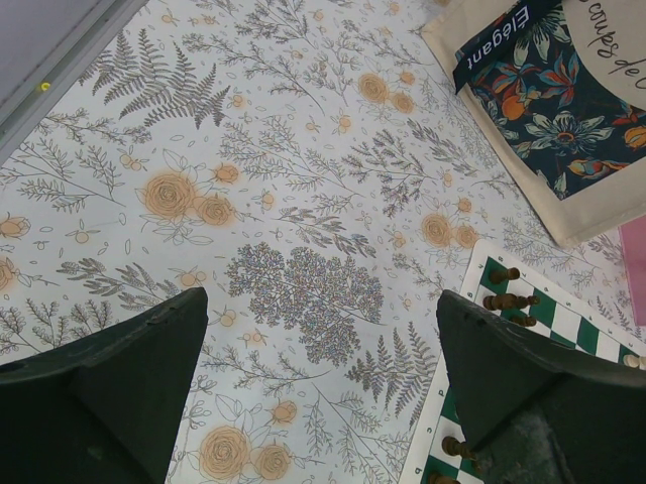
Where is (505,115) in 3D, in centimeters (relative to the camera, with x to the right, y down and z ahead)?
(21.5, -15.5, 46.4)

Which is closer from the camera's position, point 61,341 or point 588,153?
point 61,341

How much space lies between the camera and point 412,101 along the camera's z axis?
18.81 inches

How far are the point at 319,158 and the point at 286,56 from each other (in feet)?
0.41

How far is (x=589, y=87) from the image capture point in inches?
14.65

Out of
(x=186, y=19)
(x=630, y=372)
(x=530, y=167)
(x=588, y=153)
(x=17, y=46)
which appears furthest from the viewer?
(x=530, y=167)

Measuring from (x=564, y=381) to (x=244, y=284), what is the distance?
1.001 feet

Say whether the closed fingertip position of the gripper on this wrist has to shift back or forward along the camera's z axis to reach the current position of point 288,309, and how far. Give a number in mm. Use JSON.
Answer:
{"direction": "forward", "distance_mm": 210}

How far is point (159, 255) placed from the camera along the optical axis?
332 millimetres

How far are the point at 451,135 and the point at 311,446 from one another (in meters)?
0.38

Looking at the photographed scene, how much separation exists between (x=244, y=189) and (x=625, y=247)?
0.53 m

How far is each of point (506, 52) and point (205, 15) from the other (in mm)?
326

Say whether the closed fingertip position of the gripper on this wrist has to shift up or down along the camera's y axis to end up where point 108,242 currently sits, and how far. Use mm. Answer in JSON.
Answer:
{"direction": "up", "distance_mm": 22}

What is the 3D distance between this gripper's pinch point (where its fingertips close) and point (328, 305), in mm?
227

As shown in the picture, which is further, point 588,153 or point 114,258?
point 588,153

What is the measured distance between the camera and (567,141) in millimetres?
435

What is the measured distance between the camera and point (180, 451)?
0.30 metres

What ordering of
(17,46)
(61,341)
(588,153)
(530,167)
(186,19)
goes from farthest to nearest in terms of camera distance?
(530,167) → (588,153) → (186,19) → (17,46) → (61,341)

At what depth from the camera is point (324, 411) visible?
0.35 metres

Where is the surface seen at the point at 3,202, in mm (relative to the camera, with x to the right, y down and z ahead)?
(-249, -34, 302)

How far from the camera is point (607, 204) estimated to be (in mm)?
451

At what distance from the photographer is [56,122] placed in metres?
0.33

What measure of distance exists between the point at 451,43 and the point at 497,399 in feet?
1.67

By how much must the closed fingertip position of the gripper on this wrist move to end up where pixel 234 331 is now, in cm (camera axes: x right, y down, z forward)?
(-7.5, 5.4, 18.8)

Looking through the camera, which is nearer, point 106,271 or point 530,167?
point 106,271

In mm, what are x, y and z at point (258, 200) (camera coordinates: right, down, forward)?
(-62, -44, 376)

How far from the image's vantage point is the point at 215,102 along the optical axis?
0.39 metres
